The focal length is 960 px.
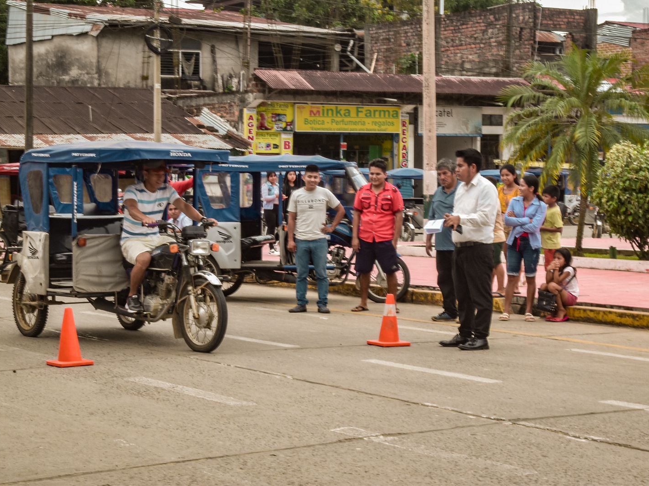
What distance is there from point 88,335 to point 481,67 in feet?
118

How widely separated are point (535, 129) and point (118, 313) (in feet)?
45.0

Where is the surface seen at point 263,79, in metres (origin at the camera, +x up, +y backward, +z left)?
(6.00, -35.37, 2.25)

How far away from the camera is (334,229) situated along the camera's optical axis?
1354 centimetres

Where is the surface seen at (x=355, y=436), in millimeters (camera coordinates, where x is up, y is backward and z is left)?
(-1215, -6052, -197)

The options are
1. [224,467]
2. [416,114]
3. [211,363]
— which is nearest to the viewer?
[224,467]

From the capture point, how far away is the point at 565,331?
38.1 feet

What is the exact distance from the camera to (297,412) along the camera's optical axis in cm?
674

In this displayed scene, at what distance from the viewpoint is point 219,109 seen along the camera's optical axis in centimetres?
3736

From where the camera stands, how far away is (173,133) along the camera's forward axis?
34.8m

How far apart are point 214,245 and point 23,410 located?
356cm

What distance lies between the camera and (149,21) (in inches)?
1458

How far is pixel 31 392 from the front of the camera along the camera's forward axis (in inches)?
291

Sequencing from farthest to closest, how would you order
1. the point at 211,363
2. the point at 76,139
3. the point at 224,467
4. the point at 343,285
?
the point at 76,139
the point at 343,285
the point at 211,363
the point at 224,467

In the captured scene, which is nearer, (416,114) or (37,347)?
(37,347)

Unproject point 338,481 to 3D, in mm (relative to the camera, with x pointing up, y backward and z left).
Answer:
(-1258, -5082, -74)

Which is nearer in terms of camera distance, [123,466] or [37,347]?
[123,466]

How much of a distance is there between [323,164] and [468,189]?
5.18 m

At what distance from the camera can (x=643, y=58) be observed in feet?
168

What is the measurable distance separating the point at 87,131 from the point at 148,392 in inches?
1101

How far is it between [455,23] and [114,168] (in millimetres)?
36512

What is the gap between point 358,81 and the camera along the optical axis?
124 ft

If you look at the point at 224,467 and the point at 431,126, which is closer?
the point at 224,467
